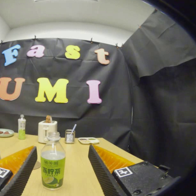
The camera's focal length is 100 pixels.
nearer the camera, the surface at [69, 56] or the surface at [13, 149] - The surface at [13, 149]
distance from camera to the surface at [28, 130] - 0.754 m
distance camera to the surface at [54, 107] - 0.918 m
the surface at [66, 29] range from camera - 1.267 m
the surface at [121, 119] distance from viewpoint - 1.054 m
true distance the surface at [13, 149] to the surface at [66, 29] - 1.869 m
the surface at [78, 67] z-depth - 1.097 m
